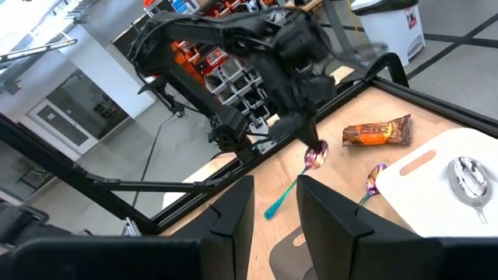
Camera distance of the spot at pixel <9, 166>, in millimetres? 4359 mm
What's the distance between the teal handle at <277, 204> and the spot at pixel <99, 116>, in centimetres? 543 cm
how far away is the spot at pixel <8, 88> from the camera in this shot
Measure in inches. 172 in
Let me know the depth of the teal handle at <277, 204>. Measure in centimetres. 54 cm
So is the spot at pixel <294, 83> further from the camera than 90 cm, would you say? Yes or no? no
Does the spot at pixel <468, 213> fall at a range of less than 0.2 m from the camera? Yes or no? no
